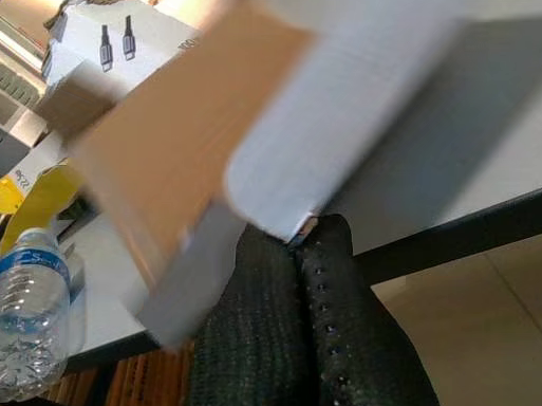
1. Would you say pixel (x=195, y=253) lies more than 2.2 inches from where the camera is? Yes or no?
Yes
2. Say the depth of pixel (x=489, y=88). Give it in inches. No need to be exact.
Pixel (x=489, y=88) sits 5 inches from the camera.
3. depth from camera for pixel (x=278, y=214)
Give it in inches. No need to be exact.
The camera sees pixel (x=278, y=214) at a depth of 4 inches.
